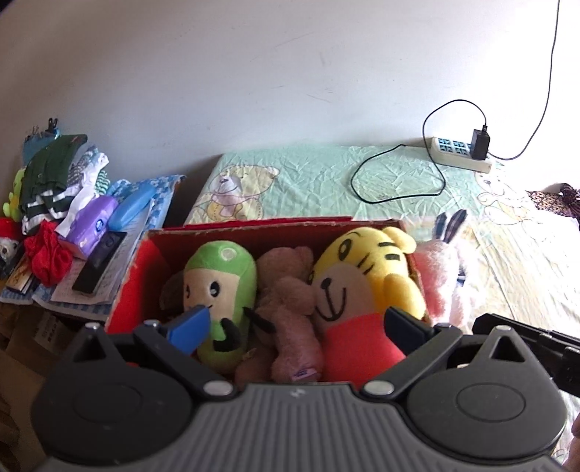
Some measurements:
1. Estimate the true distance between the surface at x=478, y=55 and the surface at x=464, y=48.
4.5 cm
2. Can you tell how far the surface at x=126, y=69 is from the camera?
51.3 cm
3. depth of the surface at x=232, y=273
24.6 cm
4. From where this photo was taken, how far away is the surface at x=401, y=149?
62.3 cm
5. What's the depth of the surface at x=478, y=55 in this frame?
42.9 cm
